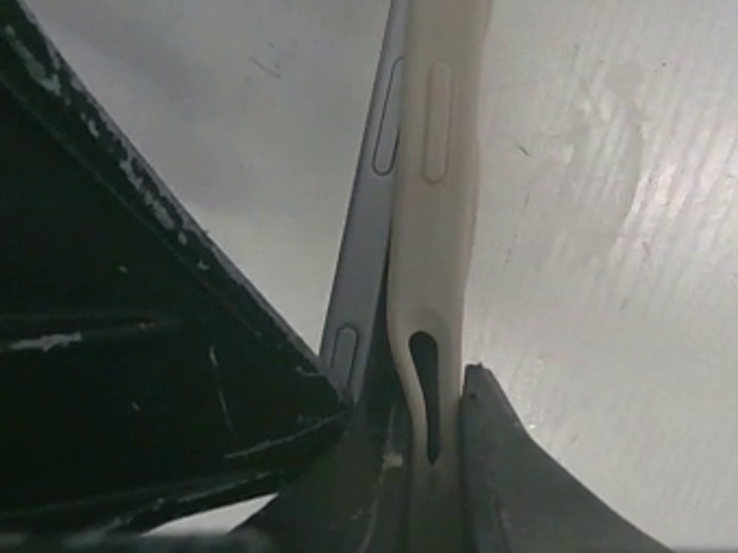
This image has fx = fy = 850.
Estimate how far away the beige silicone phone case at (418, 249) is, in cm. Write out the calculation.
Real size ≈ 1.1 cm
Endpoints: (391, 248), (469, 252)
Size in pixels = √((469 − 391)² + (252 − 248)²) = 78 px
Distance = focal length × real size / size in pixels = 850 × 1.1 / 78 = 12.0 cm
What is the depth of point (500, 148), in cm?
21.5
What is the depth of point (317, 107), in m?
0.21
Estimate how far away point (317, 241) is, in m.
0.22
